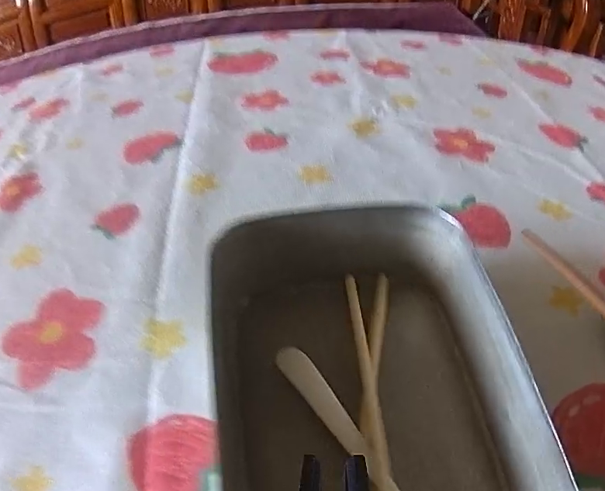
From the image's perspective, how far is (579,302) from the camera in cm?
26.2

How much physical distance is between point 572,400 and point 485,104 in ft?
1.111

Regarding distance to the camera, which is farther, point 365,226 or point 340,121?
point 340,121

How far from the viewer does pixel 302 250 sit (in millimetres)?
247

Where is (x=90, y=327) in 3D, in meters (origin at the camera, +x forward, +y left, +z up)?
(0.255, 0.123, -0.042)

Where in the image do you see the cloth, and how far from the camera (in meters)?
[41,259], 0.301 meters

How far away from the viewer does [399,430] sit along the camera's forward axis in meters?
0.204

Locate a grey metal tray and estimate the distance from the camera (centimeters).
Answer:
[522, 368], 16.8 centimeters

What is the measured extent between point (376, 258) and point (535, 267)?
11.3cm

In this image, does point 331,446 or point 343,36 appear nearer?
point 331,446

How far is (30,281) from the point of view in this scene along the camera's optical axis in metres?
0.285

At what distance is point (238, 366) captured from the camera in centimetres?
23.1

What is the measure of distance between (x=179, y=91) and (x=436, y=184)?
0.951 ft

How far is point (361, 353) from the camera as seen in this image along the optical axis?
23.0 centimetres

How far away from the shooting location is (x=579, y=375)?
223 mm

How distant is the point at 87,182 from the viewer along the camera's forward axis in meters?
0.363

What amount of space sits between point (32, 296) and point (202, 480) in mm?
174

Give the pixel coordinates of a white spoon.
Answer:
(312, 391)

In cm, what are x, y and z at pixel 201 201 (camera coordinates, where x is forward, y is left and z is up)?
(33.3, 7.1, 3.3)
